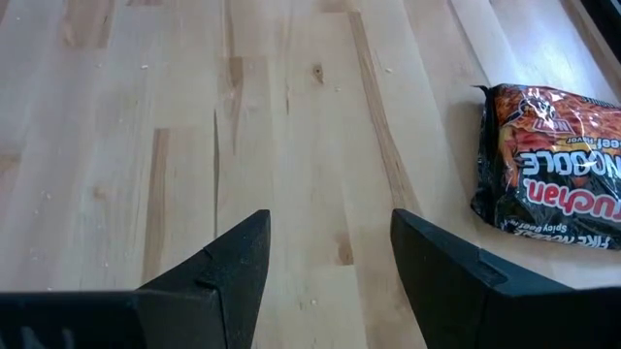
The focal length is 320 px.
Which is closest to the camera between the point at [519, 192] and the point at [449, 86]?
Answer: point at [519, 192]
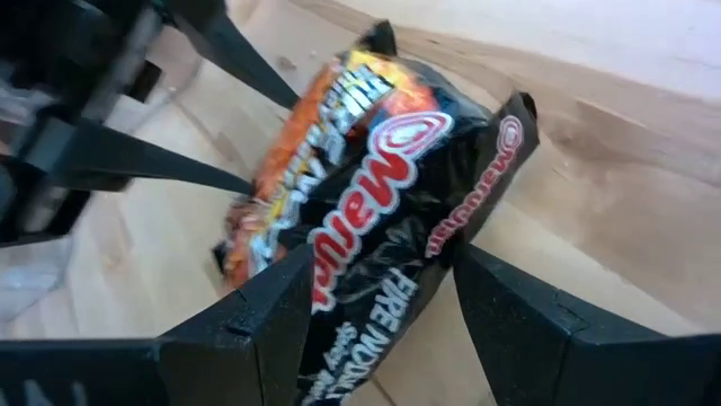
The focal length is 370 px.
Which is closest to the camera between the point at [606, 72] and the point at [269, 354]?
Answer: point at [269, 354]
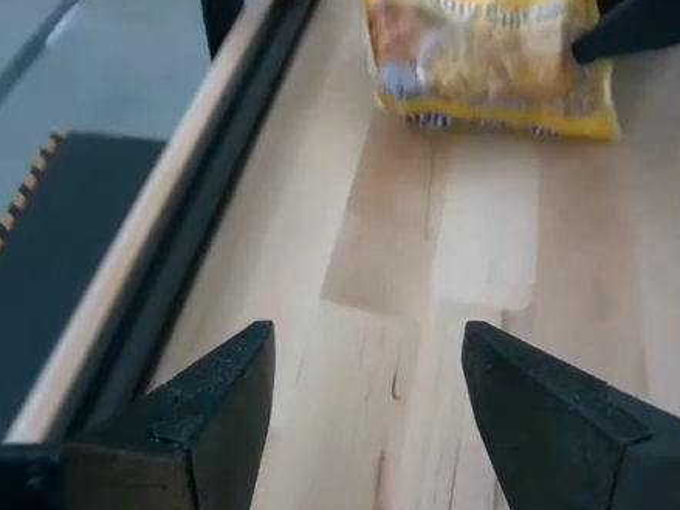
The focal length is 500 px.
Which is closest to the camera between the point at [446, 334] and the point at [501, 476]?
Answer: point at [501, 476]
